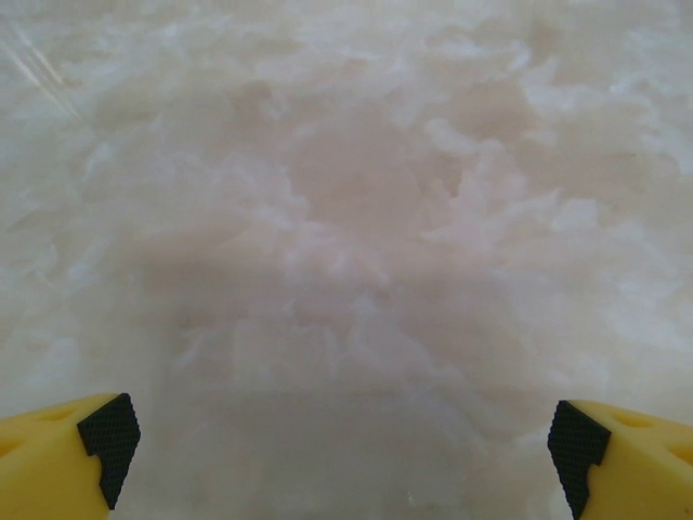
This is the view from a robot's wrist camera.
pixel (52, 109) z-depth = 209 mm
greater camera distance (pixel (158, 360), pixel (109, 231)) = pixel (109, 231)
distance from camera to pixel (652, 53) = 200 mm
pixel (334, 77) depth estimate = 206 mm
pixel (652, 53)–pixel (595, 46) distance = 26 mm
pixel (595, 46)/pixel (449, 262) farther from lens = pixel (595, 46)
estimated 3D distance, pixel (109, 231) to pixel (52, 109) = 85 mm
